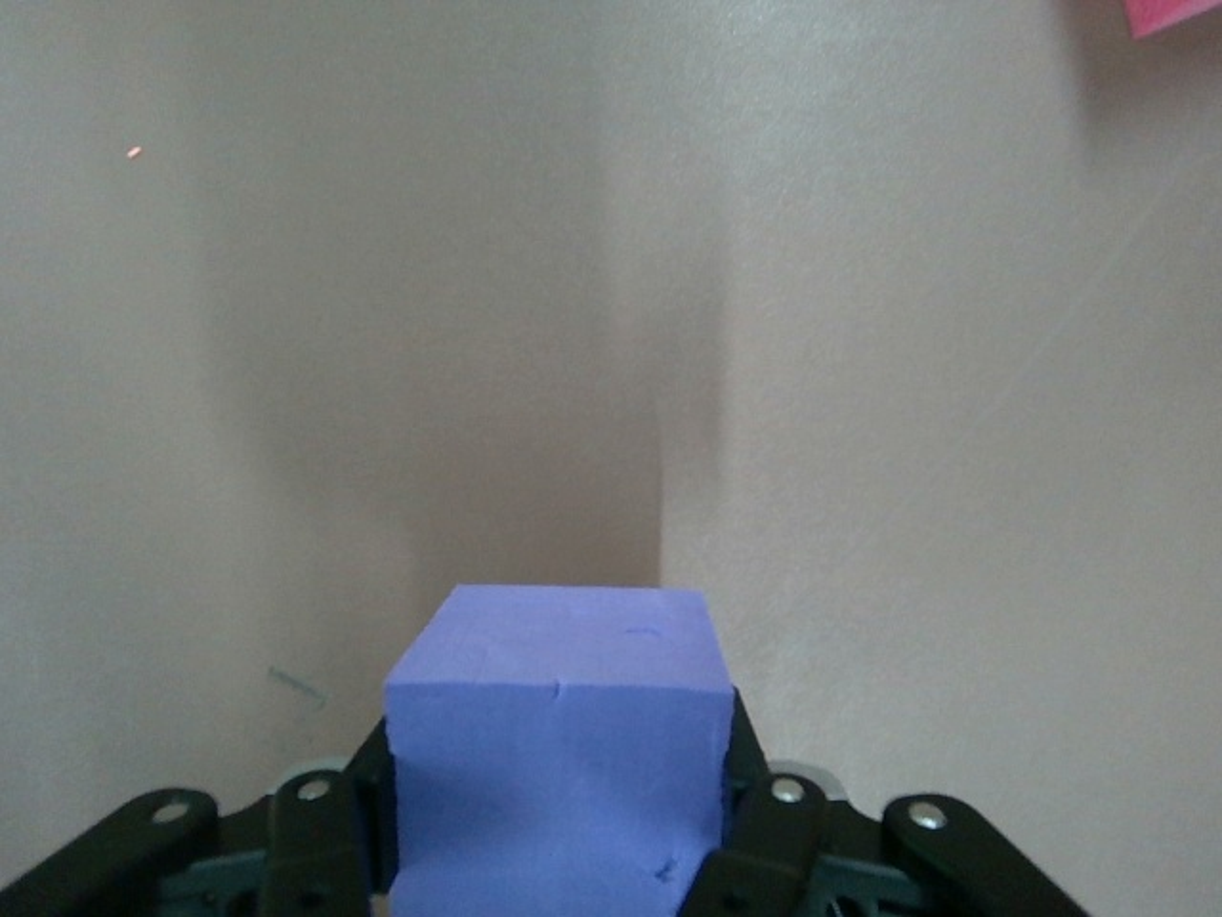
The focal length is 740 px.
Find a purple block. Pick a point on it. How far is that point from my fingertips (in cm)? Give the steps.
Where the fingertips would meet: at (570, 746), depth: about 16.4 cm
Purple block: at (558, 715), depth: about 12.3 cm
Forward = object depth - fingertip depth = 12.3 - 16.4 = -4.1 cm
Right of the fingertips: about 0.1 cm
Down from the fingertips: about -2.1 cm
Total distance = sqrt(forward^2 + right^2 + down^2) = sqrt((-4.1)^2 + 0.1^2 + (-2.1)^2) = 4.6 cm
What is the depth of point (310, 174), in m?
0.207
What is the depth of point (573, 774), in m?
0.124
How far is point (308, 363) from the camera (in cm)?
21.4
